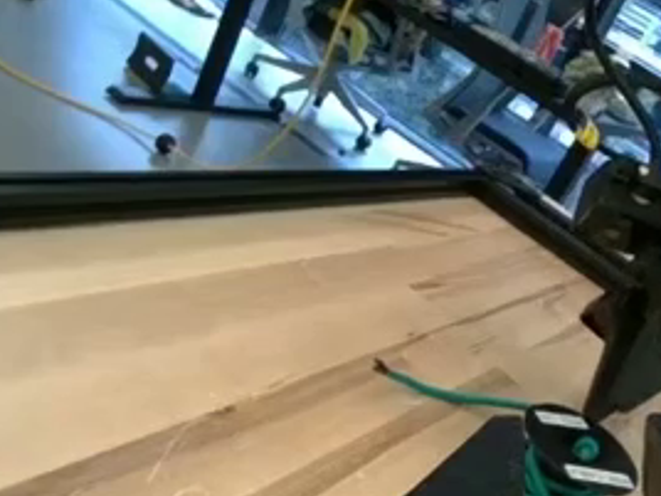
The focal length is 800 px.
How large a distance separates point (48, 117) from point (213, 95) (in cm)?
82.0

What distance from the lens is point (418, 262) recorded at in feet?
1.977

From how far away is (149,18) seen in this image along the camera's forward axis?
12.785ft

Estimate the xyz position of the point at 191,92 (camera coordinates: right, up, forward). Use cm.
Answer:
(-52.0, 60.2, 335.6)

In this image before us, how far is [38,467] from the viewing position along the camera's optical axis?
0.980ft

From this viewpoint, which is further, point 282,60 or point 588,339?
point 282,60

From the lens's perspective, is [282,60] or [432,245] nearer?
[432,245]

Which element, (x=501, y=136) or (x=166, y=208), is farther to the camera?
(x=501, y=136)

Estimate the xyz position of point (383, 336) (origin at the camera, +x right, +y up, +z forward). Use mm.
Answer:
(33, -54, 484)

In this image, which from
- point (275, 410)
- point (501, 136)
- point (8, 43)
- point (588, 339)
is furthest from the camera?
point (501, 136)

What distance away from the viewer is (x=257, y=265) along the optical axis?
1.635ft

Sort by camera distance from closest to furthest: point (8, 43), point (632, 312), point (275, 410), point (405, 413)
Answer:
point (275, 410) < point (405, 413) < point (632, 312) < point (8, 43)

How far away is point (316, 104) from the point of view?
12.577 feet

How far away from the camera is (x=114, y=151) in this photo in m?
2.636

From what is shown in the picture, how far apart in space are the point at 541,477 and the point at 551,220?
45.1 cm

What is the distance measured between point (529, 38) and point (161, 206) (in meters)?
2.067

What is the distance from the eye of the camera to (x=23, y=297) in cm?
38.1

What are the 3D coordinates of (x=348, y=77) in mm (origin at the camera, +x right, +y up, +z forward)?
(109, 807, 3941)

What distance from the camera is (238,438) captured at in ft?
1.153

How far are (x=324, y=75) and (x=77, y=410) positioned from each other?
3.578m

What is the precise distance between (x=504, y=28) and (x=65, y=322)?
2.151 meters

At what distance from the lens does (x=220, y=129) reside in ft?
10.497

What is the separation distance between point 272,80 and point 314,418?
3660 millimetres
